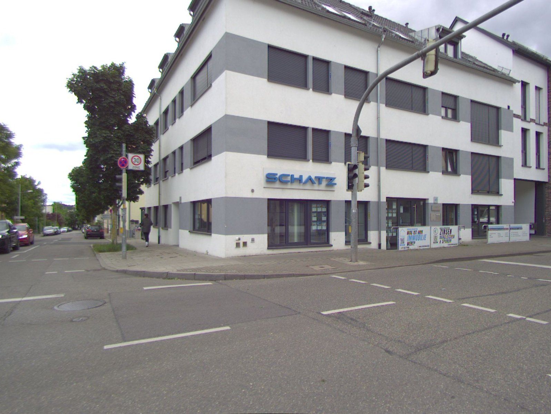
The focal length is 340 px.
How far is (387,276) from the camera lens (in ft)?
27.1

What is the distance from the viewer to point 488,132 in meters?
19.9

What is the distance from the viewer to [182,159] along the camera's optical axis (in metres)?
16.3

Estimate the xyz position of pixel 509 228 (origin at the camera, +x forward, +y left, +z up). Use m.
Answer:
(18.50, -12.67, -1.14)

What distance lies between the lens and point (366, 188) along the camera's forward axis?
15.0 m

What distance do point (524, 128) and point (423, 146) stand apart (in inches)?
399

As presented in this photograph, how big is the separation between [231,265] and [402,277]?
14.3ft

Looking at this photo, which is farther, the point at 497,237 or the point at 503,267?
the point at 497,237

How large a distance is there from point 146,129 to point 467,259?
16.2 meters

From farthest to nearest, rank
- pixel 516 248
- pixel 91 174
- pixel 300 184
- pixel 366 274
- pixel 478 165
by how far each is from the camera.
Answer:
pixel 478 165
pixel 91 174
pixel 516 248
pixel 300 184
pixel 366 274

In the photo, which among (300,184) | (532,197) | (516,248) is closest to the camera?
(300,184)

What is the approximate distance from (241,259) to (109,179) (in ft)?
35.8

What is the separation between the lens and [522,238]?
1788 centimetres

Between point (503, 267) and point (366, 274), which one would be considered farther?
point (503, 267)

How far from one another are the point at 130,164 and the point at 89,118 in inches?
254

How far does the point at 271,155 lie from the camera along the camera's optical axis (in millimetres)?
12656

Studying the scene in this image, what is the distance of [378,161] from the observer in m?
15.4

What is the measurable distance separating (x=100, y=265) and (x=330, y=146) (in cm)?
942

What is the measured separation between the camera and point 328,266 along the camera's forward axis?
959cm

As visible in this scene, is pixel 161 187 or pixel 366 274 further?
pixel 161 187

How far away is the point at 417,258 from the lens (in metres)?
11.4

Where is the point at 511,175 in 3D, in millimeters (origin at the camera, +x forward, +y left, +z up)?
(21313, -14712, 1911)

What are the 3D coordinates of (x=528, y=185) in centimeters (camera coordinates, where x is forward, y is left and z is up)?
(2348, -1741, 144)
